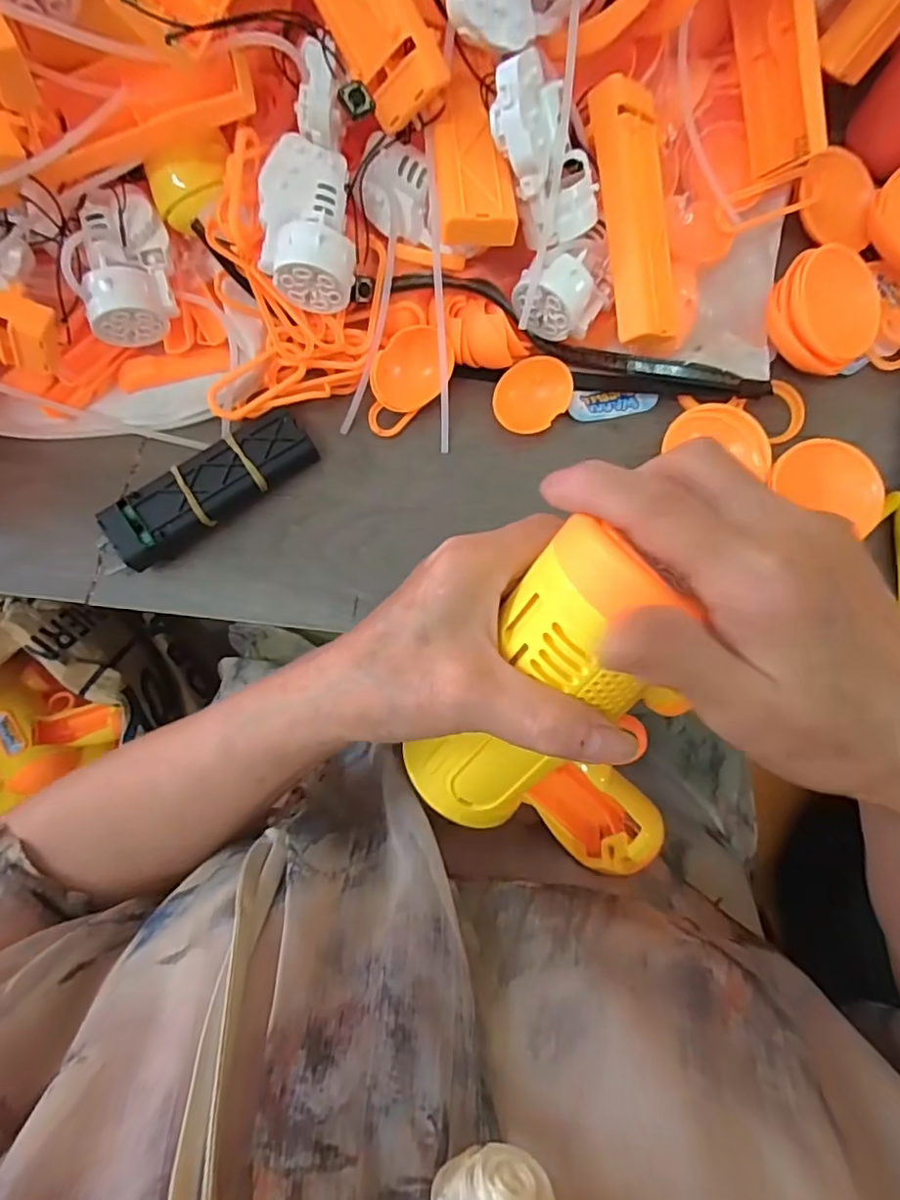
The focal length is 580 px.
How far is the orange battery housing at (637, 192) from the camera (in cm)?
27.0
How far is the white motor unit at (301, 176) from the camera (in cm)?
26.0
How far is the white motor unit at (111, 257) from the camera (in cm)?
28.0
